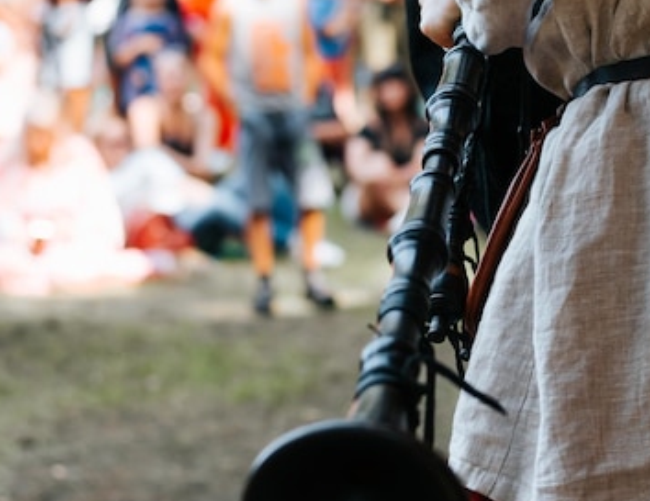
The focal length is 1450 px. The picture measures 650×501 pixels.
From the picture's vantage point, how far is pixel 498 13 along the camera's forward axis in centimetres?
155

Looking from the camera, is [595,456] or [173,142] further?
[173,142]

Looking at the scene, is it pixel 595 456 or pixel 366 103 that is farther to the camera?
pixel 366 103

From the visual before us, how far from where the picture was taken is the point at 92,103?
10.2 metres

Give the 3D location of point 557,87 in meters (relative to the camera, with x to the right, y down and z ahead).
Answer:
(0.27, -0.19, 1.69)

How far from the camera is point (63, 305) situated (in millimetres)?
8072

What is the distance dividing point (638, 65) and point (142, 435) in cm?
391

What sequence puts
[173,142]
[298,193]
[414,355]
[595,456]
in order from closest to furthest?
[414,355], [595,456], [298,193], [173,142]

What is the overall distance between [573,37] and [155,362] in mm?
5049

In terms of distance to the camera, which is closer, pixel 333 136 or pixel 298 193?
pixel 298 193

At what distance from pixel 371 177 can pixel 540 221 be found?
342 inches

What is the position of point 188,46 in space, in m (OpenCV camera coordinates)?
(-0.94, -1.40, 10.02)

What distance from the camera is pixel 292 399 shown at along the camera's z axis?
18.8 feet

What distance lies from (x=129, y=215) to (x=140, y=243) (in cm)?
19

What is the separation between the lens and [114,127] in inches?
388

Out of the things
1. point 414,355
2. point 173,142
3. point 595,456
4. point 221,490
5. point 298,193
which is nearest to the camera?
point 414,355

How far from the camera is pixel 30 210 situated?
347 inches

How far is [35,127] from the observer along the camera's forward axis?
8.93m

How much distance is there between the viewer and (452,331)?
1731mm

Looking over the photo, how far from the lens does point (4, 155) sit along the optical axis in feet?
29.6

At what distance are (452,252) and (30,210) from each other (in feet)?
24.1

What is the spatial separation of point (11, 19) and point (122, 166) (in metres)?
1.21

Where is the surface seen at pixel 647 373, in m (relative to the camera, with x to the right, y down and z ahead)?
(0.33, 0.13, 1.46)
